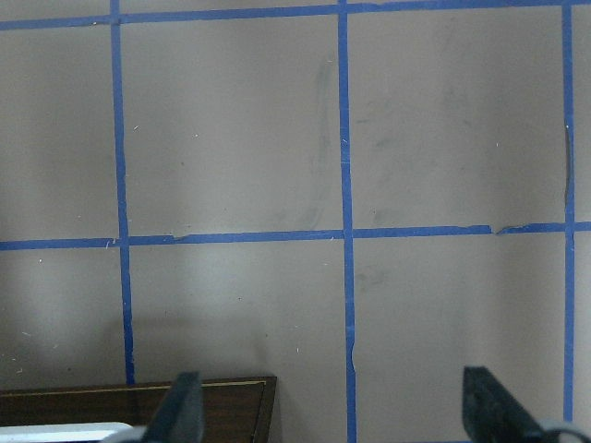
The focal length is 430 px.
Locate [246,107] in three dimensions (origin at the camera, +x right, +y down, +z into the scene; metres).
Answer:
(-0.054, -0.124, 0.459)

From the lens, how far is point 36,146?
46.4 centimetres

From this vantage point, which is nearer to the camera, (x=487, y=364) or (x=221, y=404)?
(x=221, y=404)

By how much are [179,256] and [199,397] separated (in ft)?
1.118

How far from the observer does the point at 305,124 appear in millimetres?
459

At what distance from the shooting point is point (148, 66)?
45.8cm

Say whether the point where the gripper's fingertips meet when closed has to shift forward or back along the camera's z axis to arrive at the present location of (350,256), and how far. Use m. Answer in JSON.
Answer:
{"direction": "forward", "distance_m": 0.305}

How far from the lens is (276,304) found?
470 millimetres

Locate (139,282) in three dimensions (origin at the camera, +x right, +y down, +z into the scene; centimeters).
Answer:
(-17.2, 6.6, 47.1)

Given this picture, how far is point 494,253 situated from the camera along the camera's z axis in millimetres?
463

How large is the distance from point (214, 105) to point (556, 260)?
1.327ft

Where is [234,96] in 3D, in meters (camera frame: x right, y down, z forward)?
(-0.067, -0.135, 0.458)

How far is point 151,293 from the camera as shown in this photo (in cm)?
47.1

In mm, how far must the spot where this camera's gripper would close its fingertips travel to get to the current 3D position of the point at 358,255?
311

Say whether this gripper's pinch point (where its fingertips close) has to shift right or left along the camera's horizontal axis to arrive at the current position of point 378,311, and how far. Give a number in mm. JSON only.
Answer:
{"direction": "right", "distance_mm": 77}

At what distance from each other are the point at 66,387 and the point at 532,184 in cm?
55.7

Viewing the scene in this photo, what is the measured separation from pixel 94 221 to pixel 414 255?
34.9cm

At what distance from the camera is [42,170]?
465 mm

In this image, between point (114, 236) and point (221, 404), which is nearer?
point (221, 404)

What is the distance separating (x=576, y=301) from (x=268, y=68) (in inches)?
16.44

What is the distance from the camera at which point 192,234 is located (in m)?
0.467

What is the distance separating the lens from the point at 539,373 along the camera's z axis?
469 millimetres

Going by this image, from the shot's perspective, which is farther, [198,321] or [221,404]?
[198,321]

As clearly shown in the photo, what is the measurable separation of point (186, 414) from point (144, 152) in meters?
0.385

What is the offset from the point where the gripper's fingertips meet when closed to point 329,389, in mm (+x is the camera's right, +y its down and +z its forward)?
(24, 127, 313)
